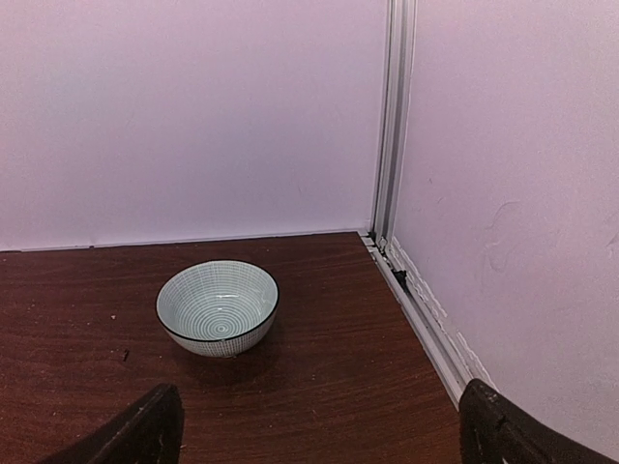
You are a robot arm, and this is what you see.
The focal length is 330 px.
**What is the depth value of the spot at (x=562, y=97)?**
It's 18.7 cm away.

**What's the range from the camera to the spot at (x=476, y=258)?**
I'd estimate 31.7 cm.

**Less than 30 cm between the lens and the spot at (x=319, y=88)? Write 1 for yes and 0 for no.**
0

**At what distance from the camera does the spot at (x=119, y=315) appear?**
That's 32.1 cm.

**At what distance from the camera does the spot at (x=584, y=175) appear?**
About 17.7 cm.

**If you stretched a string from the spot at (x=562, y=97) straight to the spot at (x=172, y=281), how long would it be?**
Around 37.4 cm, point to point.

